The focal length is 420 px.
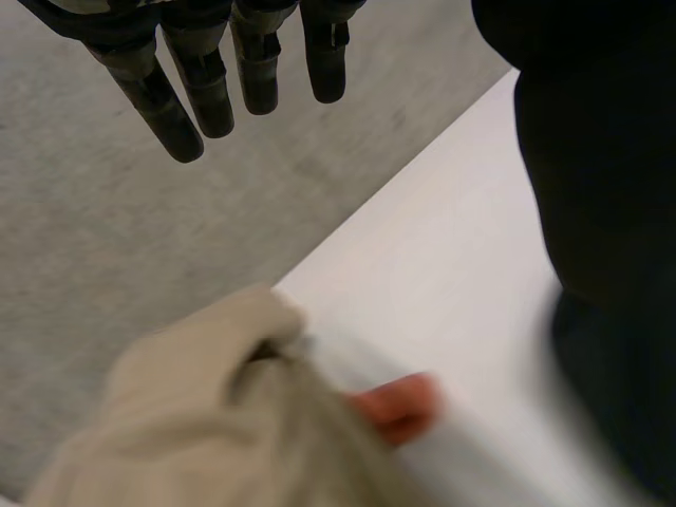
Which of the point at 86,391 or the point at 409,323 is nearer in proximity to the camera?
the point at 409,323

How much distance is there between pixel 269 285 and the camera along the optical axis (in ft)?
2.138

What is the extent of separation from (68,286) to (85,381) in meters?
0.135

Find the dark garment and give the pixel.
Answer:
[602,190]

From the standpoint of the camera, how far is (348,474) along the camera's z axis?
227 millimetres

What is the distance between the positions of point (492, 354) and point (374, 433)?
0.350 ft

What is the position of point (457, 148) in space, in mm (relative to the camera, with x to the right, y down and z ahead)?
(186, -170, 648)

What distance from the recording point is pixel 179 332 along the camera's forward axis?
0.314 m

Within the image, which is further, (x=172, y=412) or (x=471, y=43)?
(x=471, y=43)

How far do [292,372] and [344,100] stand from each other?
1.600 feet

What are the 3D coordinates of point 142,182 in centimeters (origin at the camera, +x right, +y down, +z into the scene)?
(-26.1, -9.9, 54.8)

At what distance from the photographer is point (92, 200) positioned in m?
0.526

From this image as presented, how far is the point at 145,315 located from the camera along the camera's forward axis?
580 millimetres

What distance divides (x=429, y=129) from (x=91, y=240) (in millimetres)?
562

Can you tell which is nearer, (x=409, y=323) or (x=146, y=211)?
(x=409, y=323)

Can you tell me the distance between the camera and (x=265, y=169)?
0.619 m

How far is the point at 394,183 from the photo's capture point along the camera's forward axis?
2.261ft

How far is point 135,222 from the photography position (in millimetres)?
553

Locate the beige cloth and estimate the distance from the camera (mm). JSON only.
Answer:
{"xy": [201, 423], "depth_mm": 229}
